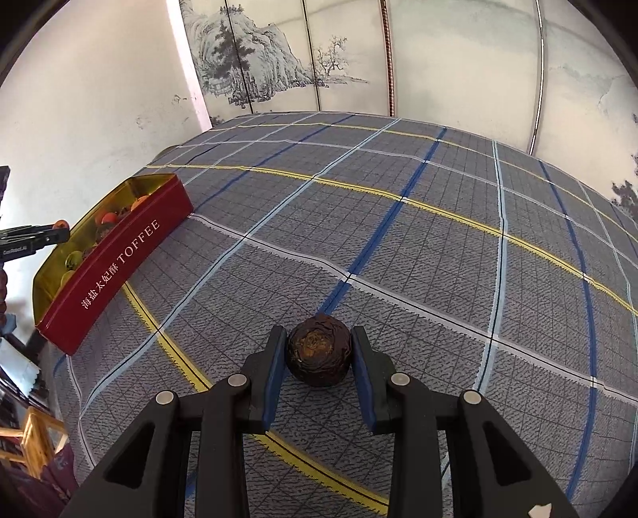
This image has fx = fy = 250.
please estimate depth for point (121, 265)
Maybe 7.5 inches.
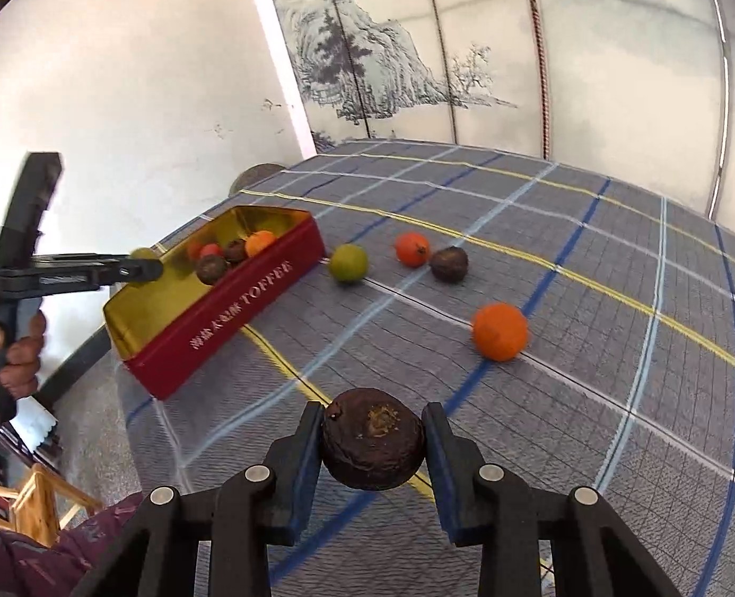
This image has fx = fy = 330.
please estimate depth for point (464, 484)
Maybe 2.7 inches.
